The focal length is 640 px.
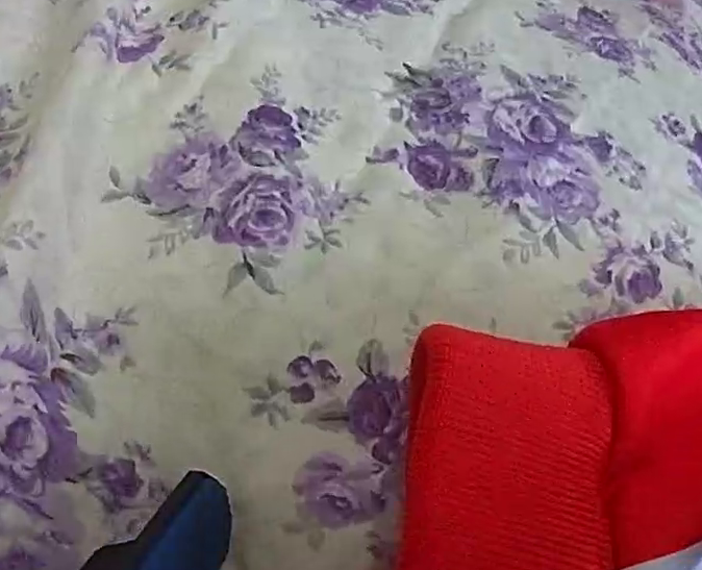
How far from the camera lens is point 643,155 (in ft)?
0.612

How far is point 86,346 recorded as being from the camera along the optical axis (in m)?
0.119

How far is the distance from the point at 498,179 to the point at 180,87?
8.9cm

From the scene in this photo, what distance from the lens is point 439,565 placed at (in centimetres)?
8.6

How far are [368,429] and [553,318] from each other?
0.173 ft

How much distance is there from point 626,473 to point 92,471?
94 millimetres

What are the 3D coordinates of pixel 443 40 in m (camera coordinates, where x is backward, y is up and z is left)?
(-0.200, 0.081, -0.028)

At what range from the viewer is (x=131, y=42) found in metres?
0.165

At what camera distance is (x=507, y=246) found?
0.153m

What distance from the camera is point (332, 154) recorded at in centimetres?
16.1

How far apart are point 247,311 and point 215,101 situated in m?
0.062

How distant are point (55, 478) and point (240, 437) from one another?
1.43 inches

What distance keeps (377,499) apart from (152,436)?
4.3 cm

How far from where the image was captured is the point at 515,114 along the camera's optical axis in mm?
183

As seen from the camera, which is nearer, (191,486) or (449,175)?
(191,486)

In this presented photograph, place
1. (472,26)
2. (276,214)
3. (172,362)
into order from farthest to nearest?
(472,26)
(276,214)
(172,362)

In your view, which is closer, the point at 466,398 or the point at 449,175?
the point at 466,398

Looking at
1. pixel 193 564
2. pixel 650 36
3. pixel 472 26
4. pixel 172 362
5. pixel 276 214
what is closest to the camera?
pixel 193 564

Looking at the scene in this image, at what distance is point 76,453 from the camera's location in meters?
0.107

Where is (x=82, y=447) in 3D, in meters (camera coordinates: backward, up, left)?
(-0.108, -0.029, 0.050)

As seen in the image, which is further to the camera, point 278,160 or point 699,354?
point 278,160

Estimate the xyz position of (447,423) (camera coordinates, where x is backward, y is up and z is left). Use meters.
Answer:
(-0.099, -0.022, -0.015)

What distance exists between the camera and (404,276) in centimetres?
14.4
